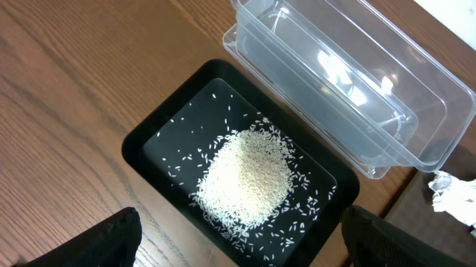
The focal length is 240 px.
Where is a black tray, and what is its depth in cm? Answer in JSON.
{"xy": [192, 104], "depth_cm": 35.5}
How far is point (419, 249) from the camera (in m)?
0.061
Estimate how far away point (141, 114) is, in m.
0.346
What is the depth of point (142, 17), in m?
0.383
